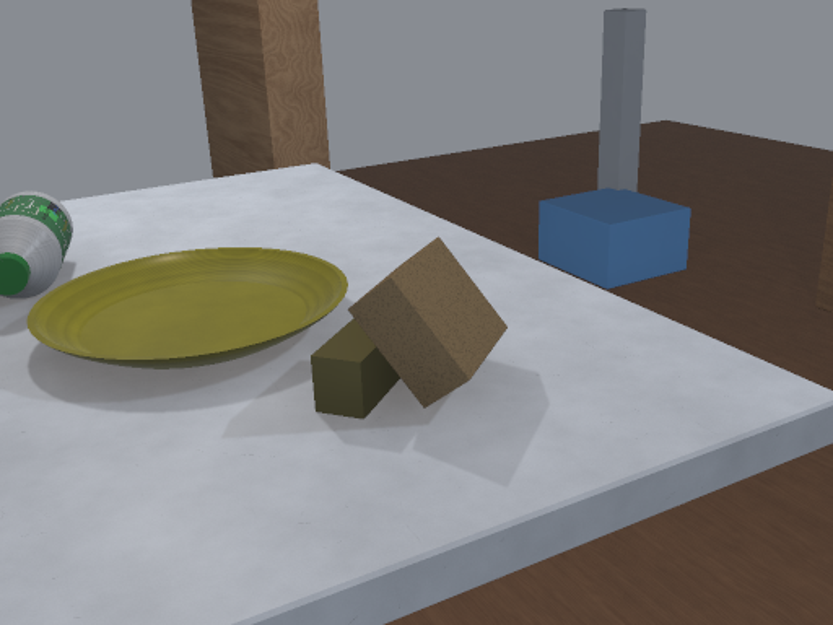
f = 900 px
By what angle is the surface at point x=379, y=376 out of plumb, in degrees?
0

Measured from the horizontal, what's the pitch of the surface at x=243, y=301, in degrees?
0

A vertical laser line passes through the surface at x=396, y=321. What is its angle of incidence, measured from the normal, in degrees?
90

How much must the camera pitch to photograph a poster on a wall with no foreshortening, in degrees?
22

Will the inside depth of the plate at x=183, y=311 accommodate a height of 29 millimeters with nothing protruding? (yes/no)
no

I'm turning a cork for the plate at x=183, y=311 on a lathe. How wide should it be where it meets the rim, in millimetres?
215

